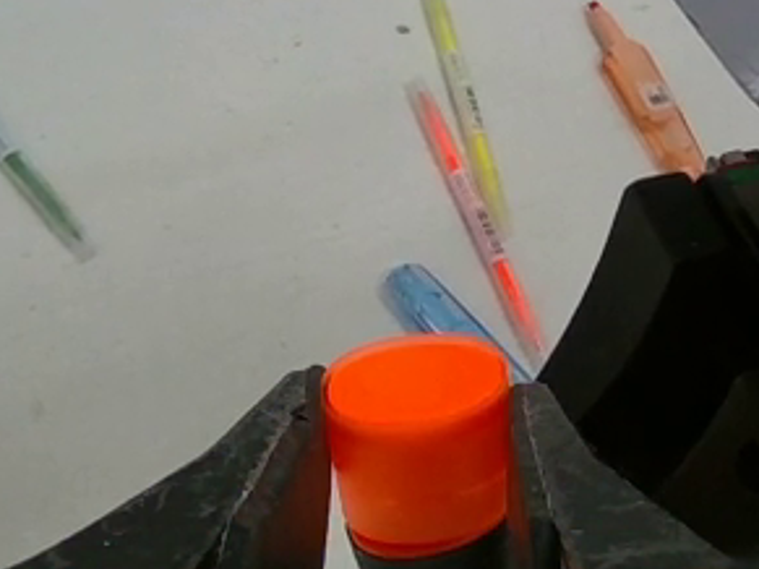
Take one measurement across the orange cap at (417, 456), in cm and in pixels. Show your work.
Real size: about 3.3 cm
Edge pixels: (414, 338), (421, 554)
Size in pixels = sqrt((421 - 414)^2 + (554 - 338)^2) = 216 px
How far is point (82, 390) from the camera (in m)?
0.395
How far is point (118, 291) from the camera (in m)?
0.415
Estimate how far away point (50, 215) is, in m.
0.417
